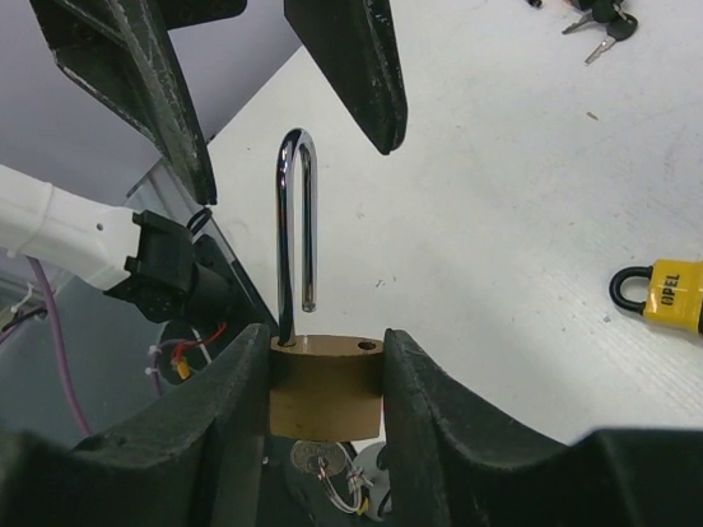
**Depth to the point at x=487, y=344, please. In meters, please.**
0.455 m

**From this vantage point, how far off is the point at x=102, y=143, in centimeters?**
73.4 cm

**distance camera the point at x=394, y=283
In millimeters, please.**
523 mm

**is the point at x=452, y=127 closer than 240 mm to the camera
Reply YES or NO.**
NO

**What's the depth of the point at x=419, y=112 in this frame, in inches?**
23.2 in

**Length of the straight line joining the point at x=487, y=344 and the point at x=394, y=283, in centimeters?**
10.9 cm

